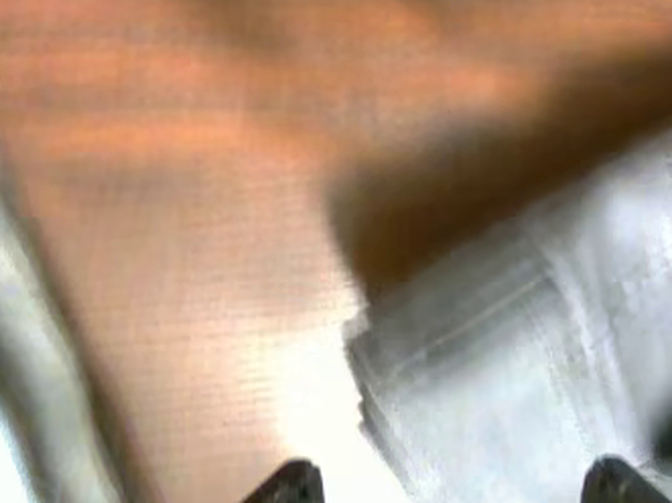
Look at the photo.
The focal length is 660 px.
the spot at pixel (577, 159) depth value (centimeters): 17.7
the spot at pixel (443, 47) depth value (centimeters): 17.0
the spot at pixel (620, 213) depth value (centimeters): 16.8
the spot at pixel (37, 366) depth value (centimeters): 18.0
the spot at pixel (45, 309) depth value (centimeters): 18.2
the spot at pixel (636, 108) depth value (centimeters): 17.2
